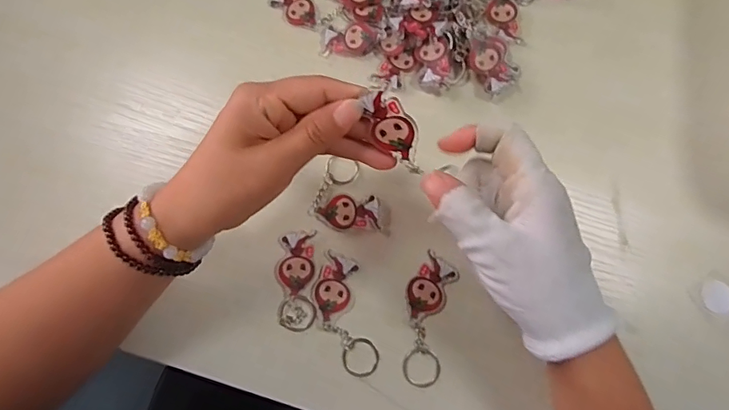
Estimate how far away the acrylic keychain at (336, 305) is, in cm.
32.3
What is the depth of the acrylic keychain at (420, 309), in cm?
32.3
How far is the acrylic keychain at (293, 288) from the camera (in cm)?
32.8
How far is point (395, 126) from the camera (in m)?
0.255
